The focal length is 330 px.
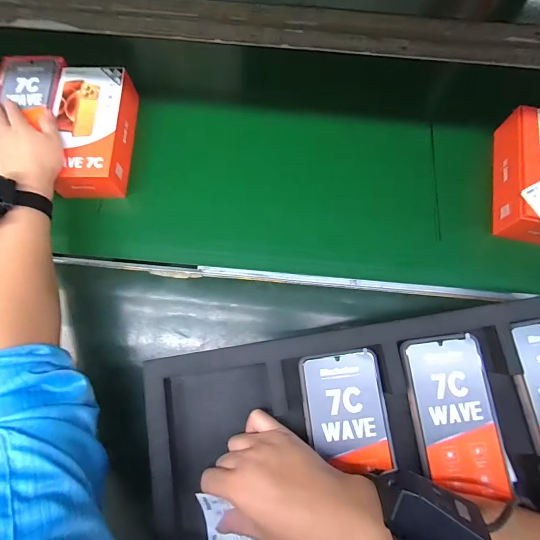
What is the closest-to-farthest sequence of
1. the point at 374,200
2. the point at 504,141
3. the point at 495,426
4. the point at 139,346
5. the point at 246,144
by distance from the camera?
the point at 495,426 < the point at 139,346 < the point at 504,141 < the point at 374,200 < the point at 246,144

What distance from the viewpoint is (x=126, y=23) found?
0.58 metres

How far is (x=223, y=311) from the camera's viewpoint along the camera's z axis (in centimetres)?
43.0

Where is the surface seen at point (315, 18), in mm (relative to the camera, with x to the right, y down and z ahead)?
(80, -447, 583)

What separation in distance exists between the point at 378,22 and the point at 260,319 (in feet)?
1.81

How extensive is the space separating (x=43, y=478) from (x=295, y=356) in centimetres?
22.2

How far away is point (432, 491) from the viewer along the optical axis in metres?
0.22

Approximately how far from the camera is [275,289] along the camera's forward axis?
44.2 centimetres

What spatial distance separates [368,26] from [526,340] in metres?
0.56

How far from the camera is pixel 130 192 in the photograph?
2.265 ft

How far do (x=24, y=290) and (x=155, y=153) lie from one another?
47.2cm

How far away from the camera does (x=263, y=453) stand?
279mm

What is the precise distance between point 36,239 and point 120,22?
46.3cm

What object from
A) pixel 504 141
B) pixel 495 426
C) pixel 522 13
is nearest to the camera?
pixel 495 426

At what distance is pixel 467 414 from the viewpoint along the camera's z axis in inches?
12.50

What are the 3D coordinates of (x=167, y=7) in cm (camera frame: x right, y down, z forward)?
(-18.3, -46.7, 58.2)

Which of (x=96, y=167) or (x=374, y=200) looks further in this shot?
(x=374, y=200)

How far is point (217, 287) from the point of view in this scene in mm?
441

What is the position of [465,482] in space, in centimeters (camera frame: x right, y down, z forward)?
(18.2, 19.7, 30.4)

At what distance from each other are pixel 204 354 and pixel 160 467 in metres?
0.11

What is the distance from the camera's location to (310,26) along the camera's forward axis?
0.59m

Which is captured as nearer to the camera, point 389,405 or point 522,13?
point 389,405

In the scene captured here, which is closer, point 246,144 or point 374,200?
point 374,200
